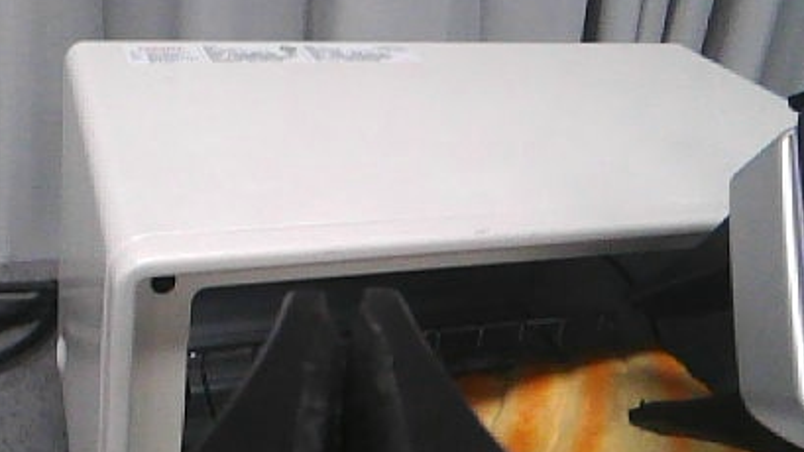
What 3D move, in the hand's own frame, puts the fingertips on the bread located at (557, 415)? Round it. 8 cm right, 18 cm down, 21 cm forward
